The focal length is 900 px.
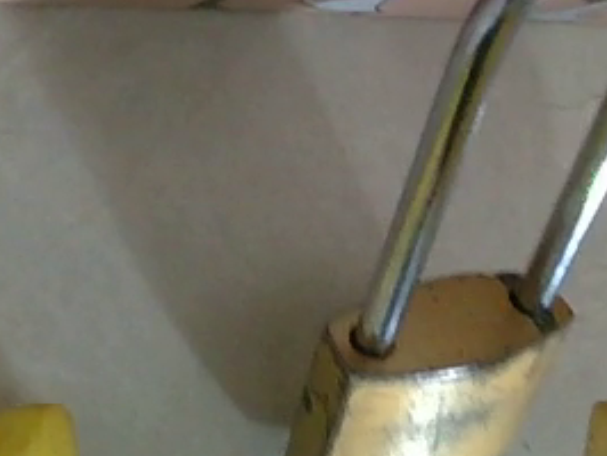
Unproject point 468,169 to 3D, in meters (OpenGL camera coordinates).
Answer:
(0.024, 0.008, -0.128)

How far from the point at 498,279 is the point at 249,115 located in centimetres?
3.7

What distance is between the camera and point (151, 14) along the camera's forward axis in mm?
108

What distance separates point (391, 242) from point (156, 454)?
0.131 ft

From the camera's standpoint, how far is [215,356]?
0.361ft

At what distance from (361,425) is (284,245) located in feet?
0.090

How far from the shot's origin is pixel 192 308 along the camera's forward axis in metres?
0.109

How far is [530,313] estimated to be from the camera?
0.101 meters

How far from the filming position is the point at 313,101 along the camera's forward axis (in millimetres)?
117

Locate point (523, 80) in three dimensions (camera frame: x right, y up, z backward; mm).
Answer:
(34, 22, -134)

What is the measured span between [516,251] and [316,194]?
34 mm

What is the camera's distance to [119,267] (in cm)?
10.5

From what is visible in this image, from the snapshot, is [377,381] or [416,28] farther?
[416,28]

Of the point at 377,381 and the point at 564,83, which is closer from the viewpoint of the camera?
the point at 377,381

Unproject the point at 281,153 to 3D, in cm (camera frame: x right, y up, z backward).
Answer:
(-0.3, 1.0, -11.5)

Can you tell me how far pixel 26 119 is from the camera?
101 mm

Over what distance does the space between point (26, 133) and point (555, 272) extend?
0.060 m

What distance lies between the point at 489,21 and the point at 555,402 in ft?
0.256

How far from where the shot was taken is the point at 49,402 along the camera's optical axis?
3.98 inches

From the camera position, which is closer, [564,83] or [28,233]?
[28,233]

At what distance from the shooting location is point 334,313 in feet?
0.385
